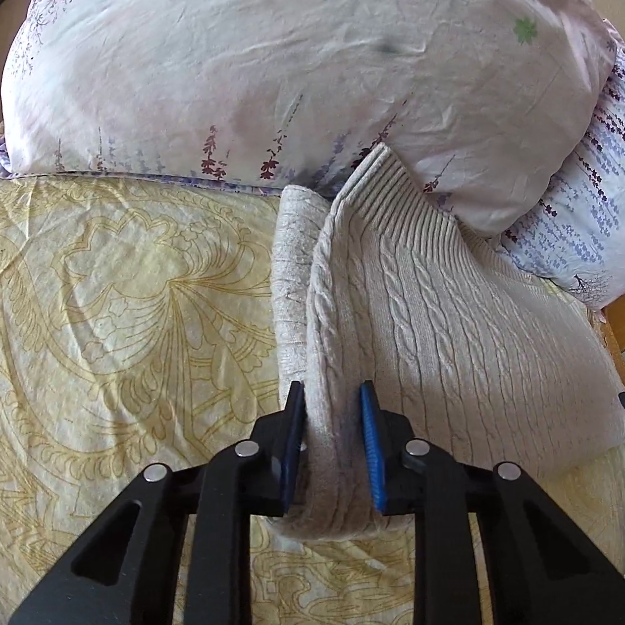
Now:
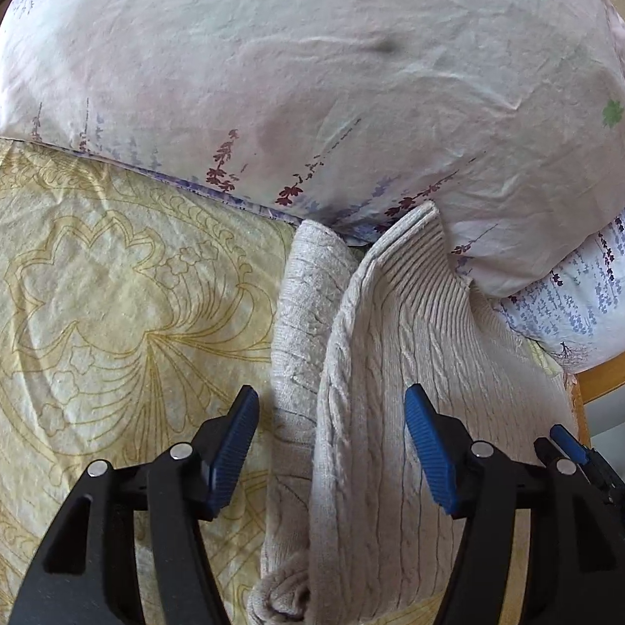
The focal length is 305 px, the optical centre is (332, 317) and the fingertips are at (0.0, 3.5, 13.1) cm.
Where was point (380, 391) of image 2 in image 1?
[366, 301]
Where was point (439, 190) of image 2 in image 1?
[388, 136]
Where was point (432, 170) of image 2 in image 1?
[375, 119]
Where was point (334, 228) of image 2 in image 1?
[314, 189]
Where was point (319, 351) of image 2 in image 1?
[307, 275]
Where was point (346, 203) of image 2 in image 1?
[317, 165]
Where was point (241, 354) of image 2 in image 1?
[247, 292]
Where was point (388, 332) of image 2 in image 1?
[368, 258]
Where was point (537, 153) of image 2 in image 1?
[461, 82]
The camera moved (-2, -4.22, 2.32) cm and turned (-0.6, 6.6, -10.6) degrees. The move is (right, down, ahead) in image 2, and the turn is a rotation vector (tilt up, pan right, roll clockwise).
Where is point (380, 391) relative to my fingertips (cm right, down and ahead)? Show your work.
Match in image 1: (366, 301)
Lens distortion: small
Corrected for the turn = (366, 301) rotated by (0.6, -6.6, 10.6) degrees = (334, 301)
Parallax in y = 301 - 391 = -90 px
Pixels from centre = 301 - 317 = -16 px
Depth = (focal length * move down - pixels from centre * move ahead) / parallax = (305 * (-4.22) - (-16) * 2.32) / (-90) = (-1287.1 - (-37.12)) / (-90) = -1249.98 / (-90) = 13.9 cm
Right of the camera ~ 2.3 cm
Down from the camera ~ 3.5 cm
Offset = (right, down, depth) - fingertips = (2.3, 3.5, 13.9) - (0.0, 3.5, 13.1) = (2.3, 0.0, 0.8) cm
If I closed now, would that point be between the fingertips? maybe
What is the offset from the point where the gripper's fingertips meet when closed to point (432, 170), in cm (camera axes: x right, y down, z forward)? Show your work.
Match in image 1: (375, 119)
Lens distortion: significant, but it mostly cancels in the depth
Corrected for the turn = (375, 119) rotated by (0.6, -6.6, 10.6) degrees = (375, 126)
Parallax in x = 375 - 432 = -57 px
Pixels from centre = 375 - 332 = 43 px
Depth = (focal length * move right - pixels from centre * move ahead) / parallax = (305 * (-2) - 43 * 2.32) / (-57) = (-610 - 99.76) / (-57) = -709.76 / (-57) = 12.5 cm
Right of the camera ~ 4.7 cm
Down from the camera ~ -6.8 cm
Offset = (right, down, depth) - fingertips = (4.7, -6.8, 12.5) - (0.0, 3.5, 13.1) = (4.7, -10.3, -0.6) cm
If I closed now, would that point be between the fingertips? no
